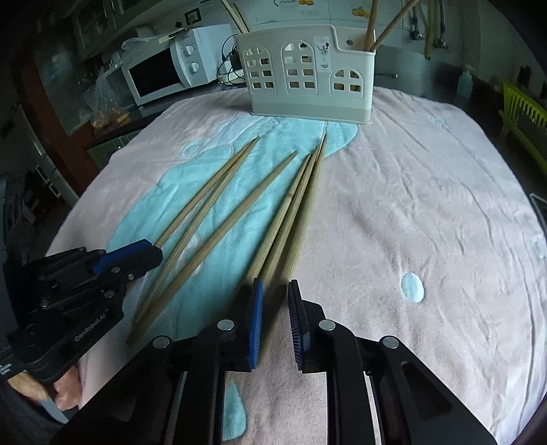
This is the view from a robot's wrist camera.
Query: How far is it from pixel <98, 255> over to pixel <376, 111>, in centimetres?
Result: 40.7 cm
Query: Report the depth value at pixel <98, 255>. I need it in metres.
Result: 0.128 m
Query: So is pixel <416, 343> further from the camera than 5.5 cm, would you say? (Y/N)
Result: Y
